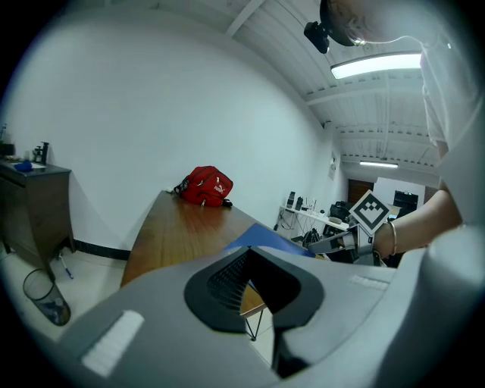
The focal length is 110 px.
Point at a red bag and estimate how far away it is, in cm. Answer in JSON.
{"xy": [206, 188], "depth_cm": 77.8}
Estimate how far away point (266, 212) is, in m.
1.513
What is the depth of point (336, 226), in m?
1.055
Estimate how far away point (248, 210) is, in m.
1.331
